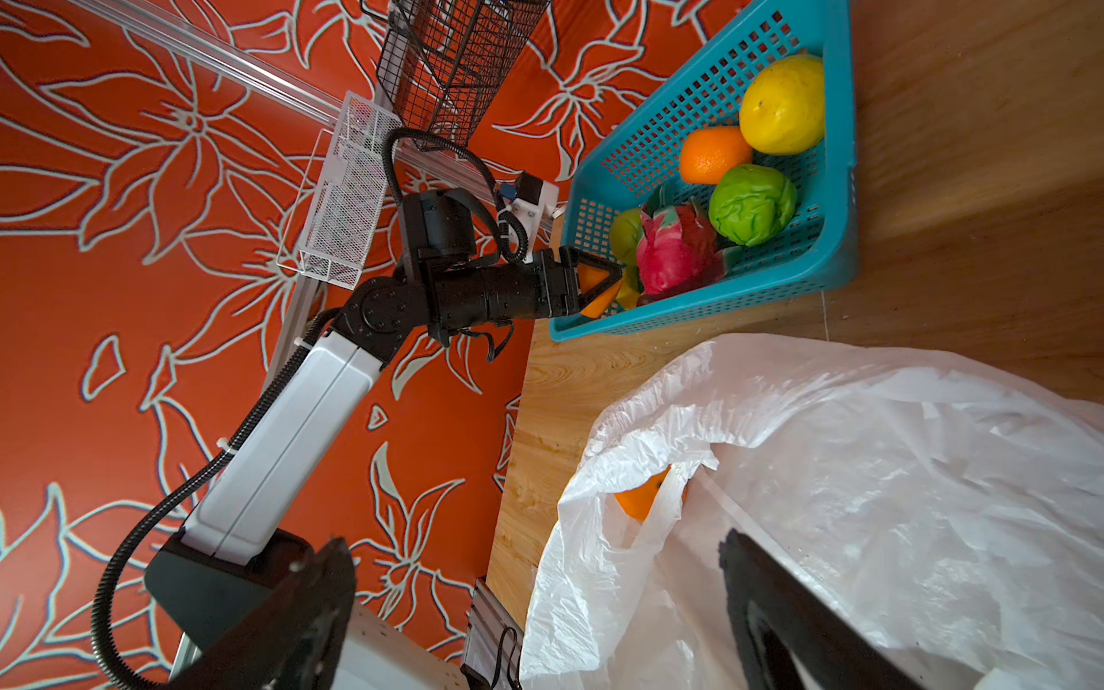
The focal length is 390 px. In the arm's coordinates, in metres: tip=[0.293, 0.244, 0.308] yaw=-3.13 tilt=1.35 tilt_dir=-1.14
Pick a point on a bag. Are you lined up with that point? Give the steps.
Bag: pixel (838, 478)
Going straight down, the gripper lands at: (995, 595)
Error right in the image ≈ -0.049 m
Error up in the image ≈ 0.072 m
Image right, in the arm's axes = (cos(yaw), sin(yaw)) = (cos(-3.13), sin(-3.13)) = (-1.000, -0.012)
Image up, in the arm's axes = (-sin(yaw), cos(yaw)) = (0.012, -1.000)
Move = error right * image right + error up * image up = -0.049 * (-1.000, -0.012) + 0.072 * (0.012, -1.000) = (0.050, -0.071) m
New position = tip + move = (0.293, 0.244) + (0.050, -0.071) = (0.343, 0.173) m
Length of the move = sqrt(0.050^2 + (-0.071)^2) = 0.087 m
Lined up (within 0.02 m)? 0.087 >= 0.02, so no
